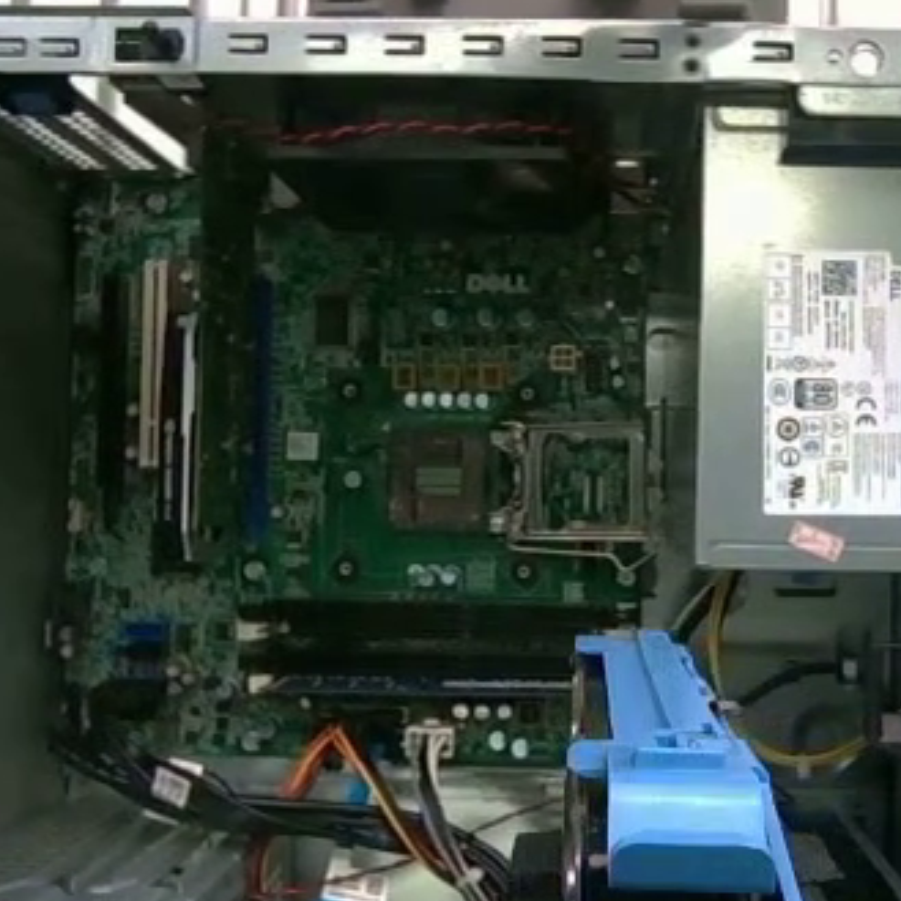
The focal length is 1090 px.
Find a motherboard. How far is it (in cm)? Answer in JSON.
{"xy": [362, 453], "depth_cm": 45.7}
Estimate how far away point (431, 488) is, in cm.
45.5
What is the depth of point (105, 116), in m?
0.38
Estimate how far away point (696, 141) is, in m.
0.33
